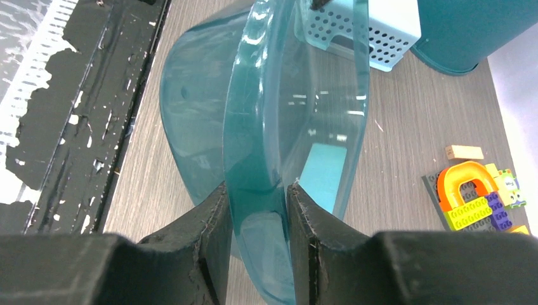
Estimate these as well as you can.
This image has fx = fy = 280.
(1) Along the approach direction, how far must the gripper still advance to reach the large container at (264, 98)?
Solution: 0.9 centimeters
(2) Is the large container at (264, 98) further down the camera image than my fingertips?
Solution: no
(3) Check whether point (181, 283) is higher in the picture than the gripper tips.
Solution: no
